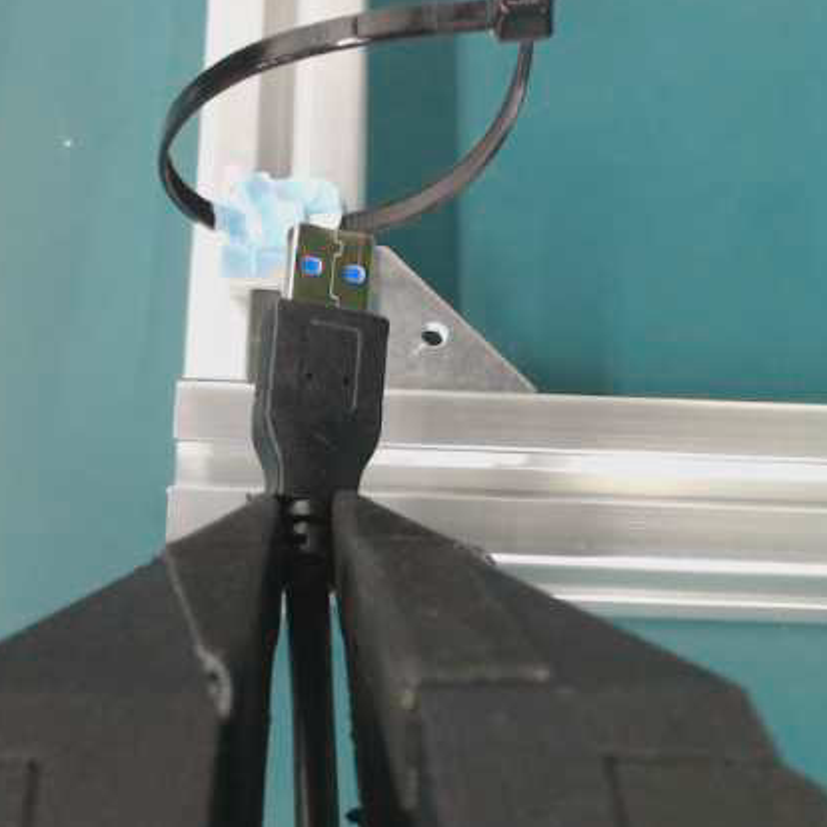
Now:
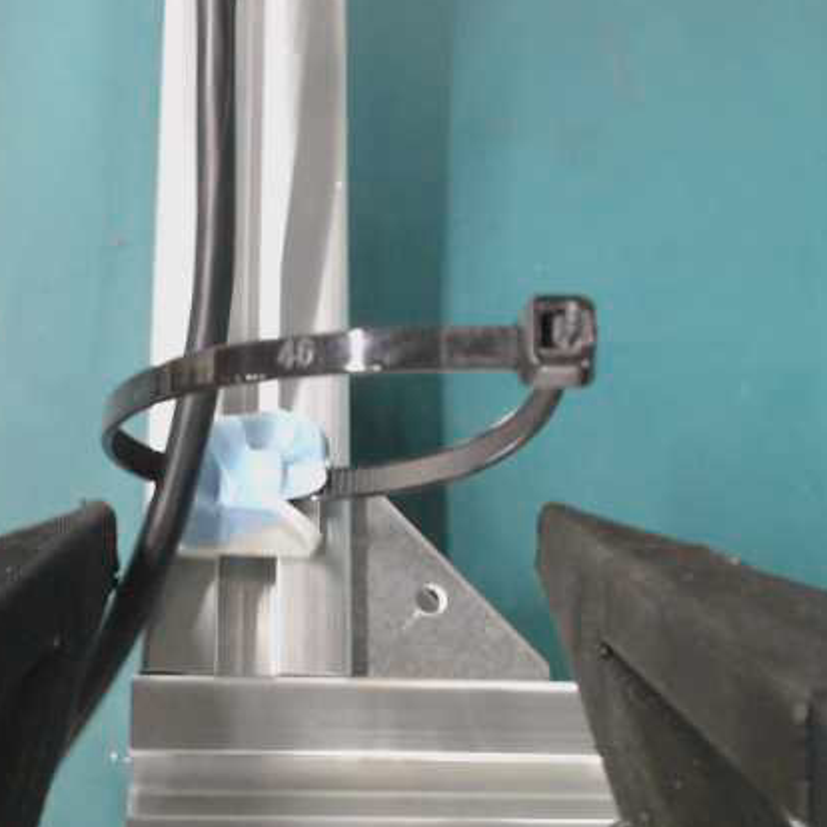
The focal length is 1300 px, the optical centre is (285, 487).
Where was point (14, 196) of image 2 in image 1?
[90, 39]
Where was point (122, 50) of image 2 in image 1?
out of view
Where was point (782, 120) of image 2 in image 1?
out of view
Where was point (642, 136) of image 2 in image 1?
out of view
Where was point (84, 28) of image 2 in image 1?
out of view
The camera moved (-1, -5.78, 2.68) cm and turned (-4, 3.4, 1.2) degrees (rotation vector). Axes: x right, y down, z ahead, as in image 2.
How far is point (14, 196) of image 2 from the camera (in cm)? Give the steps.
Same point in image 1: (90, 39)
Lens distortion: small
Corrected for the turn = (90, 39) rotated by (4, -3.4, -1.2) degrees = (-7, -66)
Parallax in y = -66 - 196 = -262 px
Pixels from centre = -66 - 487 = -553 px
Depth = (focal length * move down - pixels from centre * move ahead) / parallax = (1300 * (-5.78) - (-553) * 2.68) / (-262) = (-7514 - (-1482.04)) / (-262) = -6031.96 / (-262) = 23.0 cm
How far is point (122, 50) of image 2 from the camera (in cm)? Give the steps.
Same point in image 1: out of view, so can't triangulate
Estimated depth ≈ 24.0 cm
